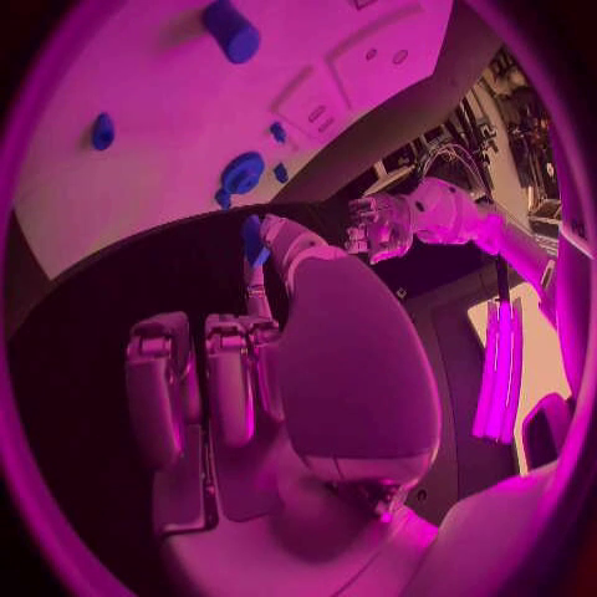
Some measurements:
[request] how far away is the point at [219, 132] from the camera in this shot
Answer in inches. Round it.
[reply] Approximately 5 inches.
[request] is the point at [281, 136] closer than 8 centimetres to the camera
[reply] No.
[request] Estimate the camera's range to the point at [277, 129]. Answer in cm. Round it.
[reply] Approximately 15 centimetres.
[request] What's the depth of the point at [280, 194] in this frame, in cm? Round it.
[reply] Approximately 36 centimetres.
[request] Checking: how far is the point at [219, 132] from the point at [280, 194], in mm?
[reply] Approximately 260 millimetres.
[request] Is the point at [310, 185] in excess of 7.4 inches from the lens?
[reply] Yes.
